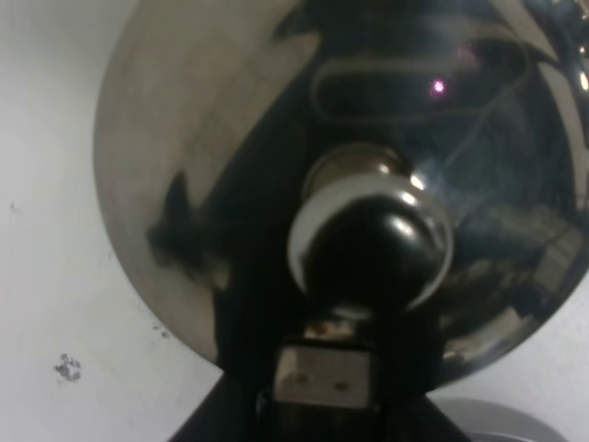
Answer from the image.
the spot at pixel (75, 44) z-depth = 18.4 cm
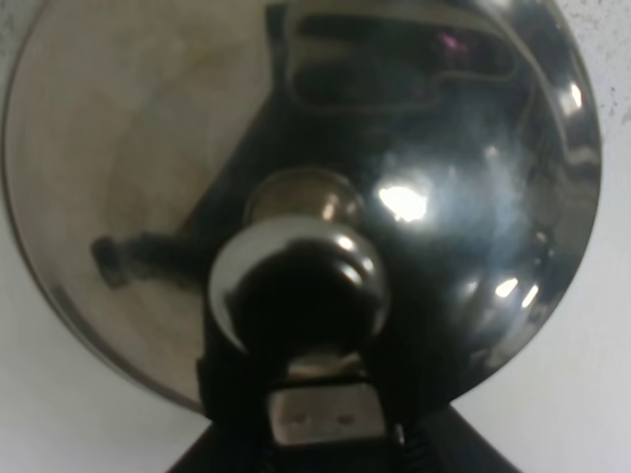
the spot at pixel (96, 427) z-depth = 19.9 cm
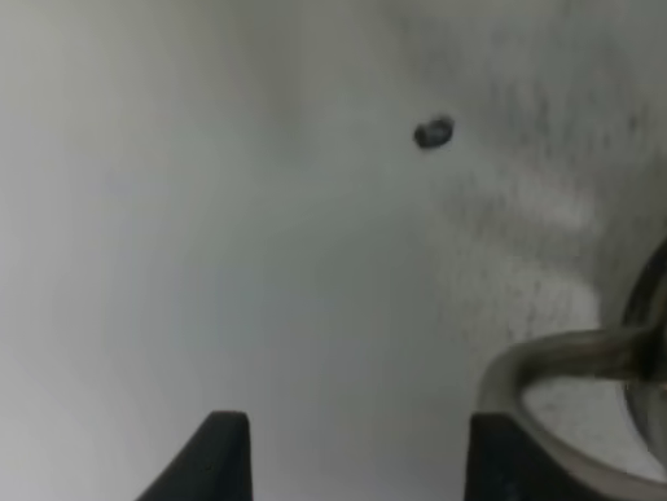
the spot at pixel (609, 25) z-depth = 15.8 cm
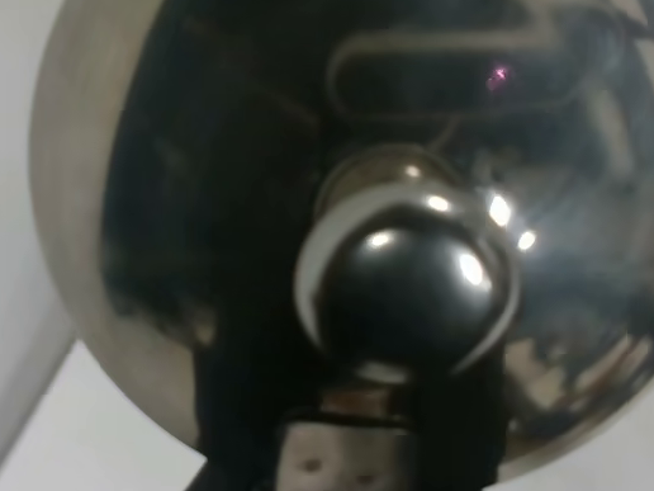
the spot at pixel (10, 302) z-depth = 46.0 cm
